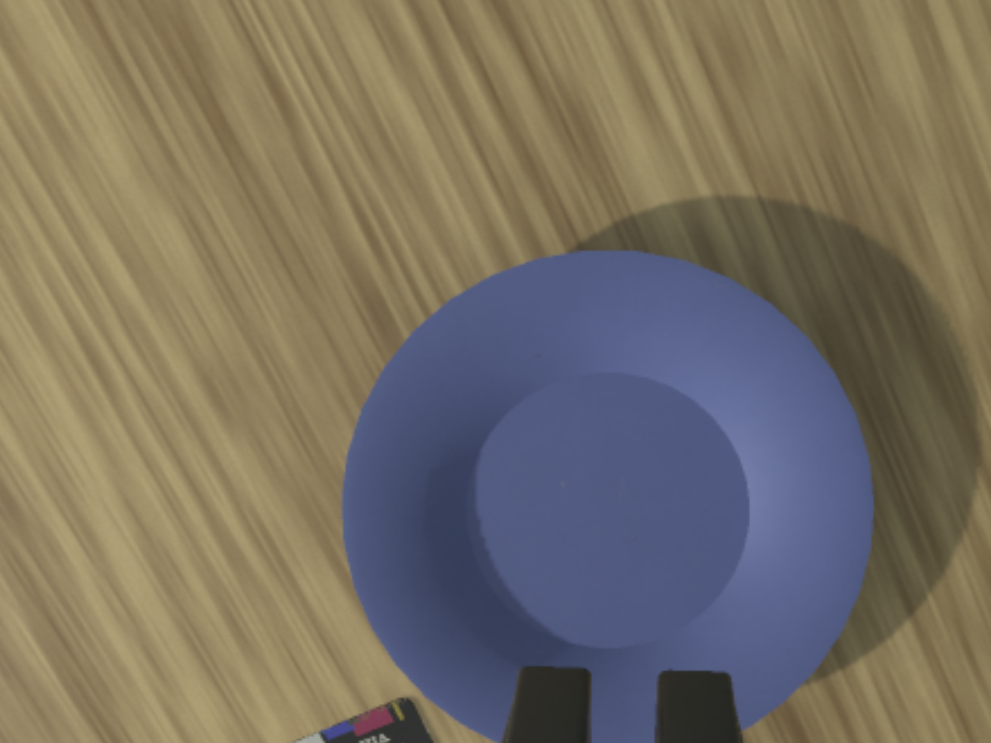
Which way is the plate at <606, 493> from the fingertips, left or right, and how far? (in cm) 0.7 cm to the left
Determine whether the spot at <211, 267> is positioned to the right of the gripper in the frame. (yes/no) no
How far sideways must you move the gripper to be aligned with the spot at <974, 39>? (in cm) 8.6 cm to the right
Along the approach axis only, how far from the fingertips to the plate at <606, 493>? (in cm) approx. 12.2 cm
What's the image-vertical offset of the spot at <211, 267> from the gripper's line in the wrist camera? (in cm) 1.6 cm up
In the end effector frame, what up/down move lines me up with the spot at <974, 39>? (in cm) 7.0 cm up
